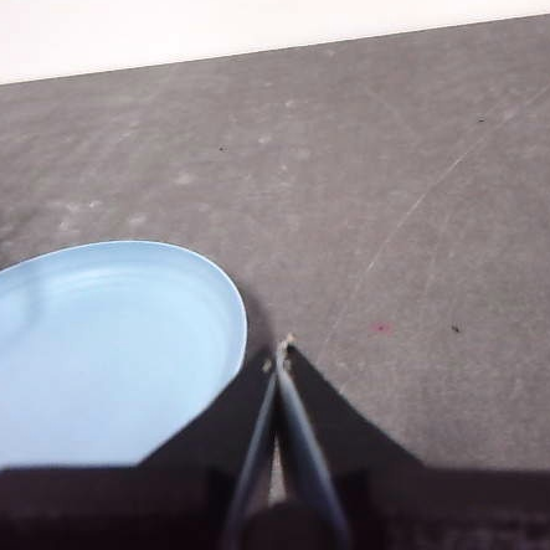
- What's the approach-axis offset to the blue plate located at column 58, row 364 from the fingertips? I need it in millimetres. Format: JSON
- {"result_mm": 151}
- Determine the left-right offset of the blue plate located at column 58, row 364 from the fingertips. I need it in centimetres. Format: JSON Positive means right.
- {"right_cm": -12.0}
